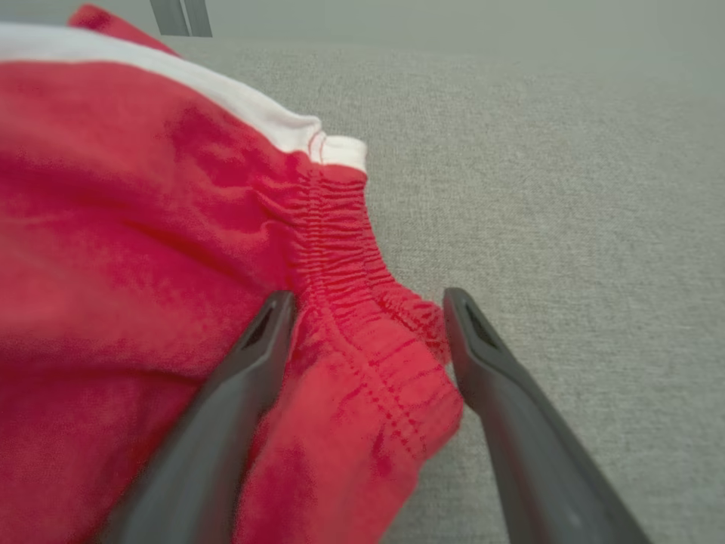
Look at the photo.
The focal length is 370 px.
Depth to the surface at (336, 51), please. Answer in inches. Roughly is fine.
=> 10
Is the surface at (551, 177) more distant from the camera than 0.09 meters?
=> yes
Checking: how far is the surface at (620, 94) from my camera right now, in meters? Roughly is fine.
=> 0.25
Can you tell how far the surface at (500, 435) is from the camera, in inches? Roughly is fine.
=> 3
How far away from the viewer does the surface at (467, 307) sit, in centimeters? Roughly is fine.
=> 10
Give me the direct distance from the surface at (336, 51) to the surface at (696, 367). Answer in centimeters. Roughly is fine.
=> 26
